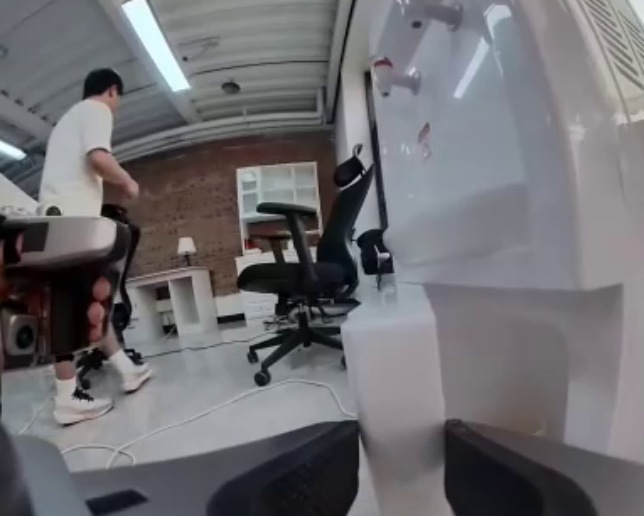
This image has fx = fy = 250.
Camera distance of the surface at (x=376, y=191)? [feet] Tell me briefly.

Its depth is about 8.4 feet.

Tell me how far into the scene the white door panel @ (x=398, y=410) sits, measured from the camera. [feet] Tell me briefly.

Depth: 0.3 feet.

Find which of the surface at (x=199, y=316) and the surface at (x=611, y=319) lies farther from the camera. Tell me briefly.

My answer is the surface at (x=199, y=316).

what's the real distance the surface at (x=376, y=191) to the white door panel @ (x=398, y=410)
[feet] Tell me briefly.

It comes to 8.6 feet.

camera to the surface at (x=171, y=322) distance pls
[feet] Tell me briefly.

Somewhere near 11.0 feet.

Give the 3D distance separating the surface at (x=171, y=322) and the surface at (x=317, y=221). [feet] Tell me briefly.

About 7.7 feet apart.

